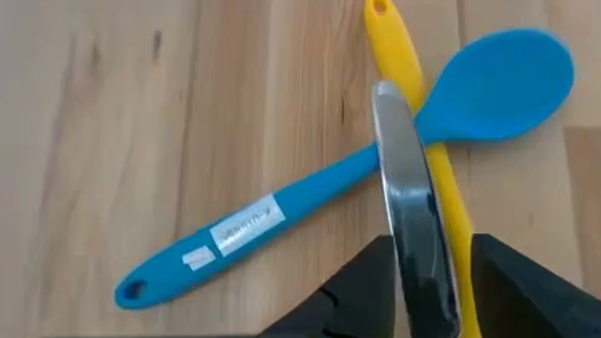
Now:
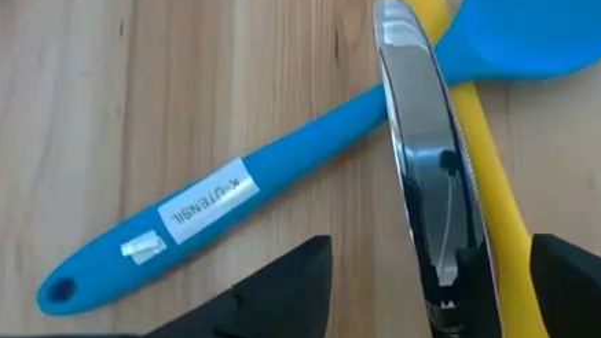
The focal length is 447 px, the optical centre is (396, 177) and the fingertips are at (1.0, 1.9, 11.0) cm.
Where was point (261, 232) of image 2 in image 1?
[284, 251]
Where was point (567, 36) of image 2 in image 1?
[511, 112]
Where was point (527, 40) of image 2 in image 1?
[483, 114]
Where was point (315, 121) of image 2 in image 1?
[326, 169]
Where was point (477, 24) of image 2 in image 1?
[447, 101]
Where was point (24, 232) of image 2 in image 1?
[102, 247]
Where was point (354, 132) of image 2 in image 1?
[354, 178]
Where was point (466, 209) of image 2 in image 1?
[439, 238]
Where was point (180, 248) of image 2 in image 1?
[225, 259]
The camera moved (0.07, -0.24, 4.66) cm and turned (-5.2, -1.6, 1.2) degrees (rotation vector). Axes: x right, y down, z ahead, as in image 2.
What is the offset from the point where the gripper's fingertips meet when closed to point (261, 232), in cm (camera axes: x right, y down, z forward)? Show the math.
Match in image 1: (284, 251)
Lens distortion: small
Without the rotation = (284, 251) rotated by (5.2, 1.6, -1.2) degrees = (299, 212)
Parallax in x = 299 - 261 = 38 px
Pixels from centre = 299 - 396 = -97 px
Depth = (focal length * move right - pixels from centre * move ahead) / parallax = (447 * 0.07 - (-97) * 4.66) / 38 = (31.29 - (-452.02)) / 38 = 483.31 / 38 = 12.7 cm
Right of the camera = (x - centre x) * depth / focal length = (261 - 396) * 12.7 / 447 = -3.8 cm
Down from the camera = (y - centre y) * depth / focal length = (232 - 177) * 12.7 / 447 = 1.6 cm
From the fingertips = (right, down, depth) - fingertips = (-3.8, 1.6, 12.7) - (1.0, 1.9, 11.0) = (-4.8, -0.3, 1.7) cm
Between the fingers? no
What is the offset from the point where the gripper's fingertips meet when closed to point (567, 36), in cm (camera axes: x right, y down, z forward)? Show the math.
Match in image 1: (511, 112)
Lens distortion: small
Without the rotation = (511, 112) rotated by (5.2, 1.6, -1.2) degrees = (525, 67)
Parallax in x = 525 - 567 = -42 px
Pixels from centre = 525 - 396 = 129 px
Depth = (focal length * move right - pixels from centre * move ahead) / parallax = (447 * 0.07 - 129 * 4.66) / (-42) = (31.29 - 601.14) / (-42) = -569.85 / (-42) = 13.6 cm
Right of the camera = (x - centre x) * depth / focal length = (567 - 396) * 13.6 / 447 = 5.2 cm
Down from the camera = (y - centre y) * depth / focal length = (36 - 177) * 13.6 / 447 = -4.3 cm
From the fingertips = (right, down, depth) - fingertips = (5.2, -4.3, 13.6) - (1.0, 1.9, 11.0) = (4.2, -6.2, 2.6) cm
Between the fingers? no
